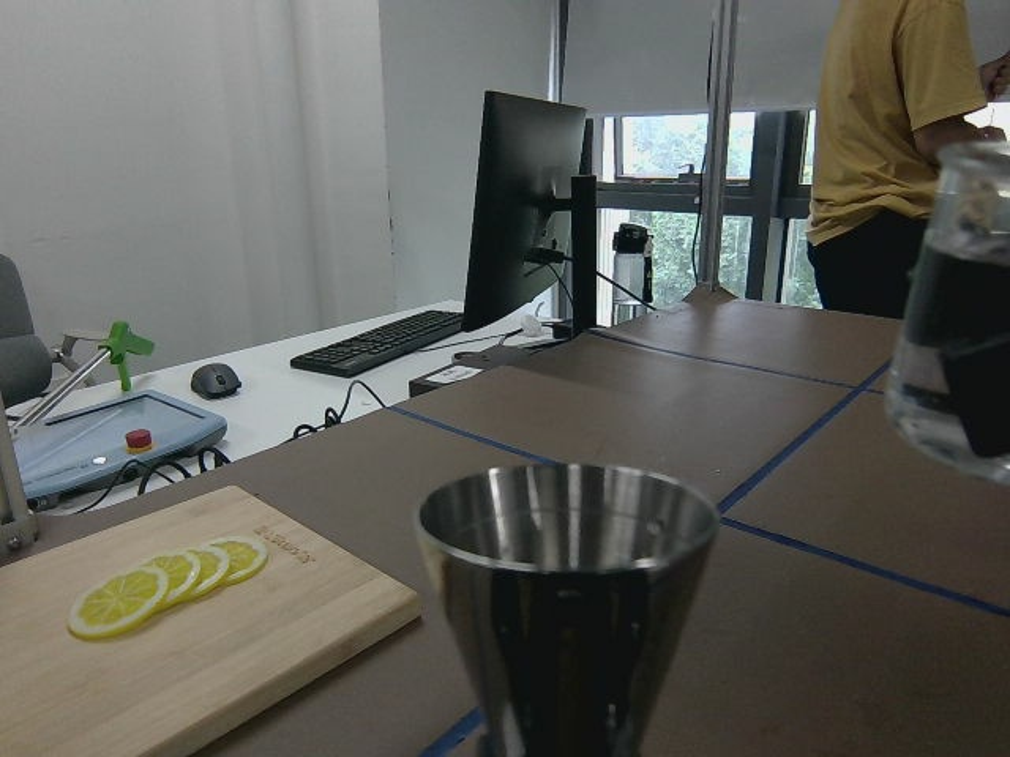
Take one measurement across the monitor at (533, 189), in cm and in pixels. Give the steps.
True size ~ 31.6 cm
Edges: (529, 300), (538, 99)
Size in the image = sqrt((538 - 529)**2 + (300 - 99)**2) = 201 px
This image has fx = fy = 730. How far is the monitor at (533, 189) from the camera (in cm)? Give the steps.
Distance = focal length * true size / size in the image = 730 * 31.6 / 201 = 114.8 cm
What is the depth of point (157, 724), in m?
0.366
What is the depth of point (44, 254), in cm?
225.7
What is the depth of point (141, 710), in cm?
37.4
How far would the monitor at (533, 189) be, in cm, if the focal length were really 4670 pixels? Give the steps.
Distance = focal length * true size / size in the image = 4670 * 31.6 / 201 = 734.2 cm
